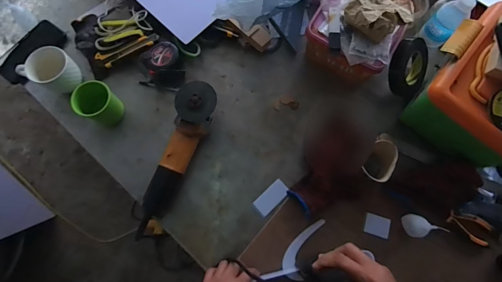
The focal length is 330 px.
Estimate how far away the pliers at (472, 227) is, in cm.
67.3
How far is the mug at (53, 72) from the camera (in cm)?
71.7
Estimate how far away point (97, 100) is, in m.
0.674
